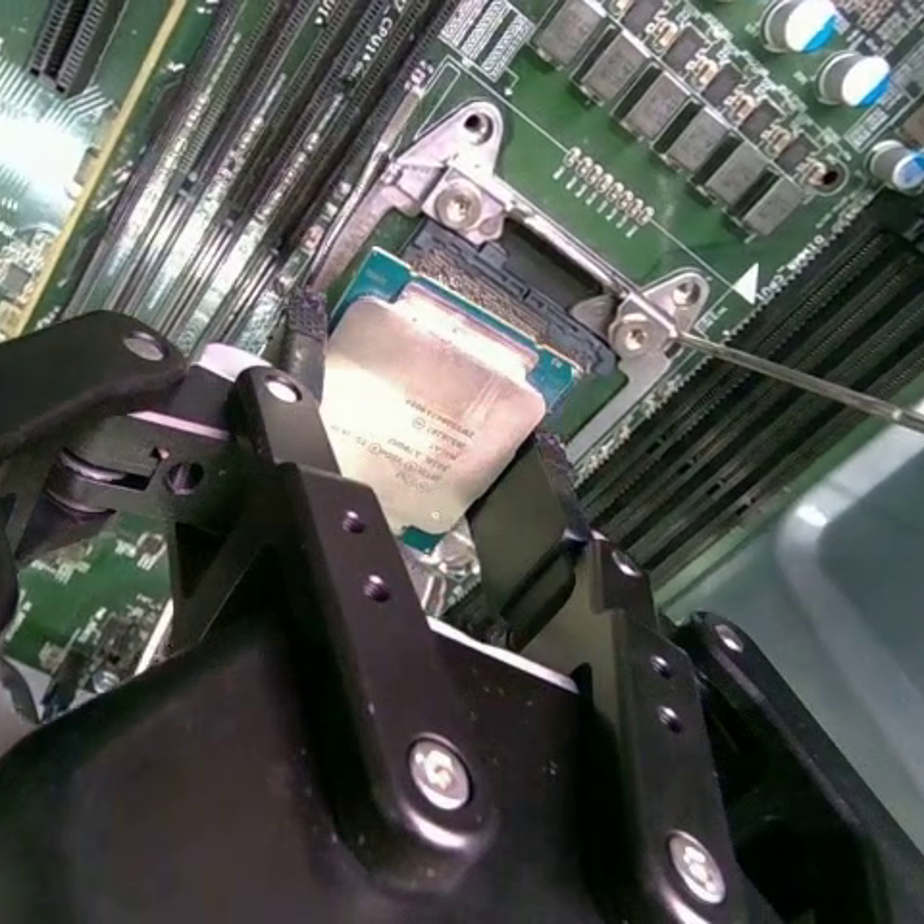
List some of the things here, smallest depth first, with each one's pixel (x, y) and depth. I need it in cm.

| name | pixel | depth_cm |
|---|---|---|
| black RAM slot | [70, 43] | 12.8 |
| white blue capacitor | [849, 79] | 12.8 |
| black RAM slot | [335, 33] | 13.2 |
| black RAM slot | [255, 70] | 13.5 |
| black RAM slot | [357, 85] | 13.7 |
| black RAM slot | [372, 108] | 13.9 |
| black RAM slot | [172, 120] | 13.9 |
| metal CPU socket bracket | [449, 176] | 14.1 |
| black RAM slot | [214, 137] | 14.1 |

